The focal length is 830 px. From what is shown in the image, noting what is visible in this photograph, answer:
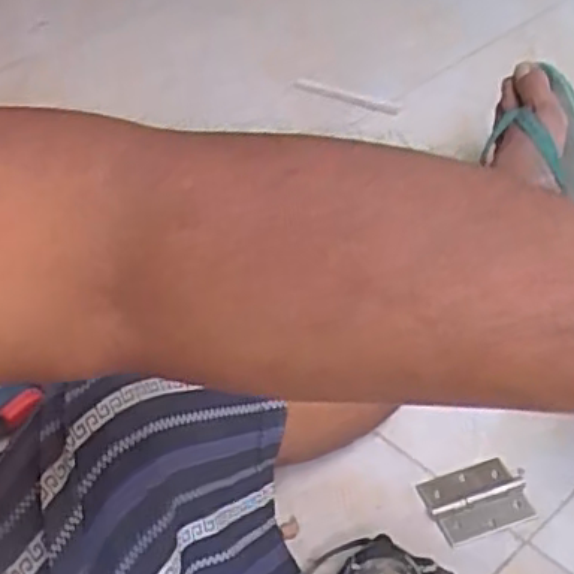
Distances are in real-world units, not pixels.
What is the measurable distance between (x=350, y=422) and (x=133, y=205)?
1.355 ft

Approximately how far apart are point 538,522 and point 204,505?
0.918 feet

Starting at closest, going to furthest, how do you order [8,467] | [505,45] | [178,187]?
[178,187] < [8,467] < [505,45]

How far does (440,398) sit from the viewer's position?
11.01 inches

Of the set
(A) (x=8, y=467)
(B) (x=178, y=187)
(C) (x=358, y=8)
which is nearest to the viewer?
(B) (x=178, y=187)

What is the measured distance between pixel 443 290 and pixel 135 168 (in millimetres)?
99

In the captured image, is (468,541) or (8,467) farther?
(468,541)

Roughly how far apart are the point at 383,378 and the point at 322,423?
352mm

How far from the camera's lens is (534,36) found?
1236 mm

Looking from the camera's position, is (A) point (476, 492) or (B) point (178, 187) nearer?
(B) point (178, 187)

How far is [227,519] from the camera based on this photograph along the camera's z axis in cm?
53.6

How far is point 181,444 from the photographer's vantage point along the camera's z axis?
0.519 metres

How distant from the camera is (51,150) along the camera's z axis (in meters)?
0.258

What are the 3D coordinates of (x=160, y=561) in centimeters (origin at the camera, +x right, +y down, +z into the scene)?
(-7.2, 15.8, 46.4)

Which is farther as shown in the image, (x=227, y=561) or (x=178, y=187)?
(x=227, y=561)

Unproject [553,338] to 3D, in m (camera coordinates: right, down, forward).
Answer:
(0.079, 0.016, 0.253)

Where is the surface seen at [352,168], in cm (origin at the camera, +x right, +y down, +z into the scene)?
(2.0, -3.6, 26.1)

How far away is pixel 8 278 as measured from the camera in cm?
24.1

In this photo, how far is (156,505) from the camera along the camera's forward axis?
48.1 cm

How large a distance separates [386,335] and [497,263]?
3.9 centimetres

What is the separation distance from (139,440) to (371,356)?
10.78 inches

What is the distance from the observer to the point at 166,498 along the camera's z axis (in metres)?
0.486

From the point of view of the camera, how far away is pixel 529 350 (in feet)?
0.839
